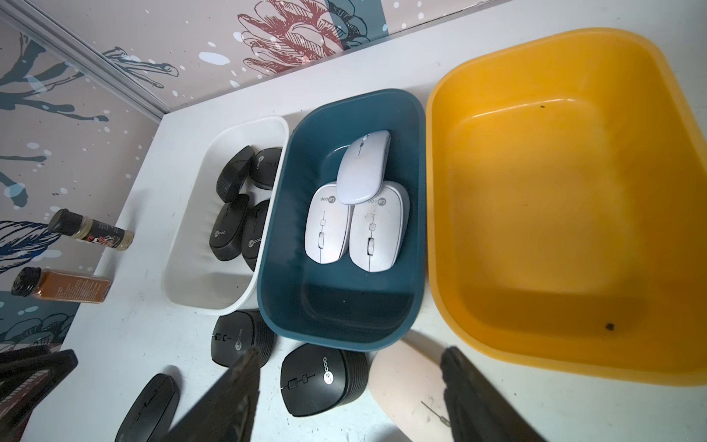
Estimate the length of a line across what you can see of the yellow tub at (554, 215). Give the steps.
Real size ≈ 24.8 cm
Edges: (566, 32), (566, 371)
Size in the image = 371 - 32 = 339 px
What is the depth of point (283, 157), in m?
0.303
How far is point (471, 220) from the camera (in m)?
0.252
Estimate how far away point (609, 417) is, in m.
0.173
